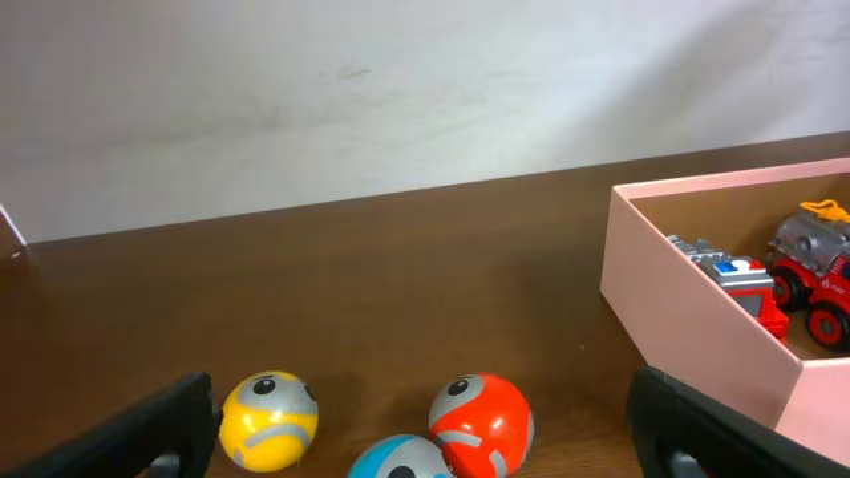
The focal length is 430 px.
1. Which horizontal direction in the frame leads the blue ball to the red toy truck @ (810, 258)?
right
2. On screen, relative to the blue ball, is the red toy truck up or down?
up
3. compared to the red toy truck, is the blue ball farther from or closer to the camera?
closer
